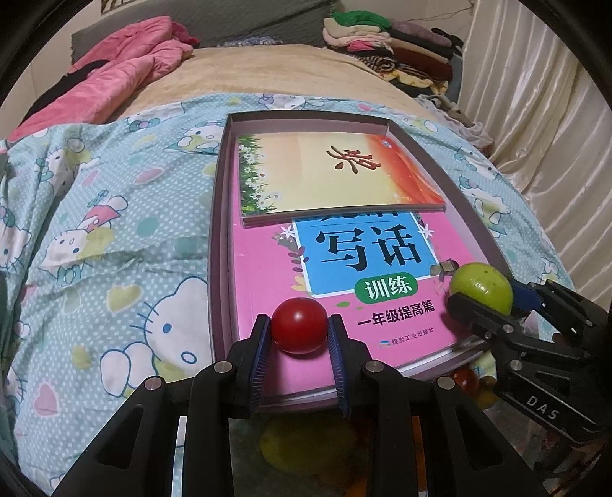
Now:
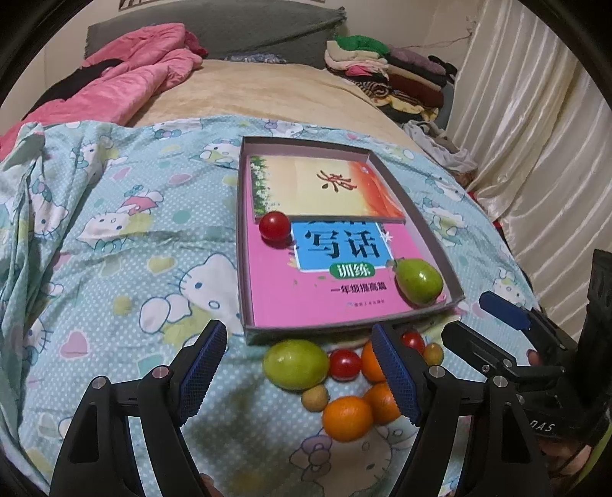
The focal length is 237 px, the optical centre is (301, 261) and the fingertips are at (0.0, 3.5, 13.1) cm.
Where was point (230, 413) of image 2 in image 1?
out of view
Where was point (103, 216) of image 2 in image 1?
[64, 235]
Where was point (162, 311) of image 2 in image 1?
[122, 370]
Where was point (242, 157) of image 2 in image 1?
[227, 137]
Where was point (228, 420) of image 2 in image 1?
out of view
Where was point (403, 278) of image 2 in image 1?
[457, 292]
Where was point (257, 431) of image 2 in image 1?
out of view
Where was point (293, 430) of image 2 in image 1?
out of view
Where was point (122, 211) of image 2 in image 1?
[82, 228]
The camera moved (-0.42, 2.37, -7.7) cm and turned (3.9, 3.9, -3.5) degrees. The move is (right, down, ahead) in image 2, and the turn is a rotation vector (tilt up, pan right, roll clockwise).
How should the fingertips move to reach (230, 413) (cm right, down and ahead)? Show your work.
In image 1: out of view, so can't triangulate
Depth by eye ≈ 13.4 cm
Right of the camera ≈ -4.9 cm
Down from the camera ≈ 10.5 cm
From the fingertips = (right, down, depth) − fingertips = (-4.9, 10.5, 13.4) − (0.0, 3.5, 13.1) = (-4.9, 7.0, 0.3) cm
Between the fingers? no
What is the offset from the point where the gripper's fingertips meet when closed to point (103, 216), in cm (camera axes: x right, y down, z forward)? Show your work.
In image 1: (64, 235)
Lens distortion: too large to triangulate
Depth by eye ≈ 20.3 cm
Right of the camera ≈ -23.4 cm
Down from the camera ≈ -5.4 cm
From the fingertips = (right, down, depth) − fingertips = (-23.4, -5.4, 20.3) − (0.0, 3.5, 13.1) = (-23.4, -8.9, 7.2) cm
Between the fingers? no
